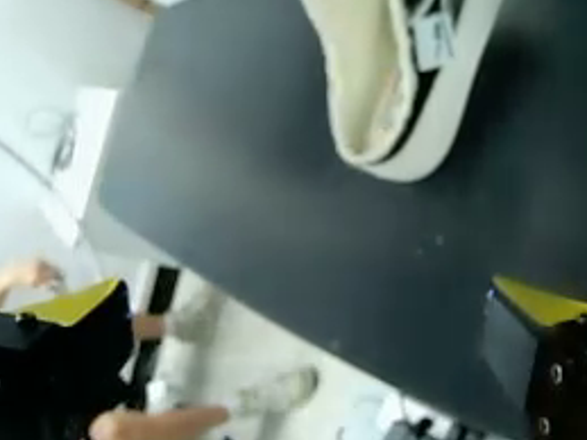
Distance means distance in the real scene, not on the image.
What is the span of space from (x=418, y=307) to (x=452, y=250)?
4.6cm

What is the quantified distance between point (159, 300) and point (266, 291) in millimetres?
1531

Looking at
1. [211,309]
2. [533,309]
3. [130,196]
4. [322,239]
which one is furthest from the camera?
[211,309]

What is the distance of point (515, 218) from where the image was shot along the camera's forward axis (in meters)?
0.280

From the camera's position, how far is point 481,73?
12.25 inches

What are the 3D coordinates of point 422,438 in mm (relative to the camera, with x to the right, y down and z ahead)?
(259, 470, 911)

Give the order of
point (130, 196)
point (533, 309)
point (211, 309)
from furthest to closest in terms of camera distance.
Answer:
point (211, 309)
point (130, 196)
point (533, 309)

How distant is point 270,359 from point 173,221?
982 mm

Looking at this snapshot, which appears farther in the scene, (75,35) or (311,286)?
(75,35)

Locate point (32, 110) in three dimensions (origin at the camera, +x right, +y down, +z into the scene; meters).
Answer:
(-0.864, -0.323, 1.389)

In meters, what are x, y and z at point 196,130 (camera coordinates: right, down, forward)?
(-0.122, -0.109, 0.583)

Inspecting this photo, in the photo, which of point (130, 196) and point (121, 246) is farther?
point (121, 246)

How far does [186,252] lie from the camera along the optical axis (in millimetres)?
543

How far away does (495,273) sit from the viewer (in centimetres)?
28.4

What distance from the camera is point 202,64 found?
0.604 m

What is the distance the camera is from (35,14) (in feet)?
4.244

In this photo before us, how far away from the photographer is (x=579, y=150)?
0.832 feet

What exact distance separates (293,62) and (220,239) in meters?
0.198

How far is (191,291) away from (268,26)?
4.525 ft

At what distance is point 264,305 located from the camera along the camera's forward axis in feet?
1.427

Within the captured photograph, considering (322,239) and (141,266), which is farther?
(141,266)

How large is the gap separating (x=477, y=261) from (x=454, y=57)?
13.7 centimetres

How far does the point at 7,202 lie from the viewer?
4.657 ft
